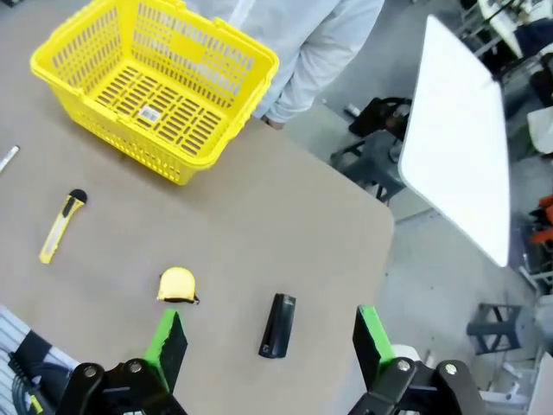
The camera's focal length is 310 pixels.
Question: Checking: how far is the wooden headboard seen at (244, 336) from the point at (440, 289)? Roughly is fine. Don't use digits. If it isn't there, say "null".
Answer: null

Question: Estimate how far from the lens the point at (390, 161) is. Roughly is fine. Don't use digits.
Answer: five feet

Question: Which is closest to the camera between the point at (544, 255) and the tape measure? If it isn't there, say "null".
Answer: the tape measure

